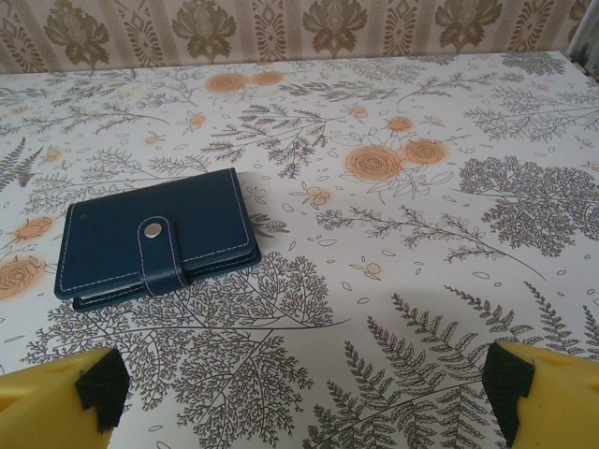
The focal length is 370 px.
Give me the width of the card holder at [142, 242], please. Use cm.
10.4 centimeters.

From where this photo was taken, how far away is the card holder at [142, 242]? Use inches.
7.8 inches.

